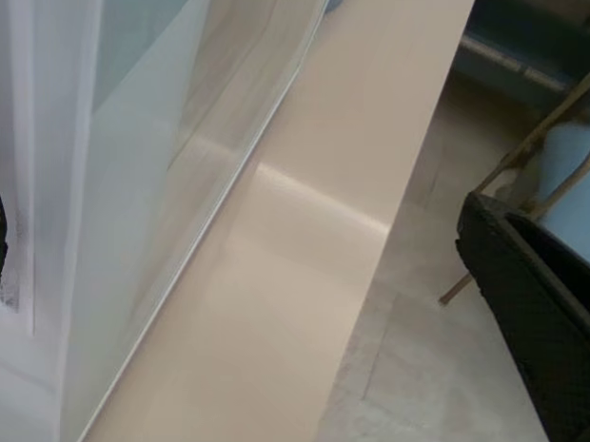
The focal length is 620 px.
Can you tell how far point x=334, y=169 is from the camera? About 50.1 centimeters.
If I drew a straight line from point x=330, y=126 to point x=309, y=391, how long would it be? Around 24.4 centimeters, point to point.
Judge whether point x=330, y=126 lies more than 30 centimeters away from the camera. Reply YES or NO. YES
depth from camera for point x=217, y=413 34.0 centimeters or so.
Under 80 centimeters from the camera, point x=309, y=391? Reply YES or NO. YES
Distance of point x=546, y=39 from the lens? Point x=546, y=39 sits about 220.3 centimeters away.
